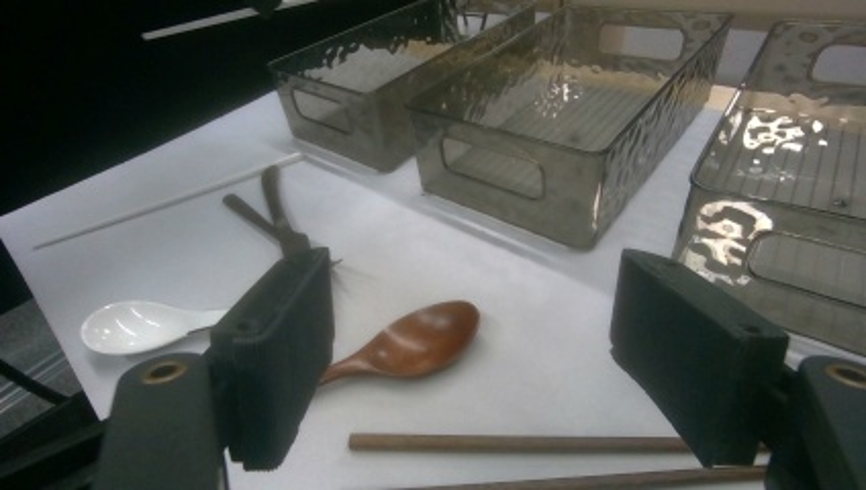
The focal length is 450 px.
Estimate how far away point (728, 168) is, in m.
0.342
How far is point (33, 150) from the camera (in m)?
0.584
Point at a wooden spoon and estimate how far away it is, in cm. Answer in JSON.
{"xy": [421, 341], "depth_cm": 24.0}
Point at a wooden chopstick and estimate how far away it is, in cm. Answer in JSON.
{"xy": [364, 442], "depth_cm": 21.7}
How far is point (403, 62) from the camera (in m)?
0.551
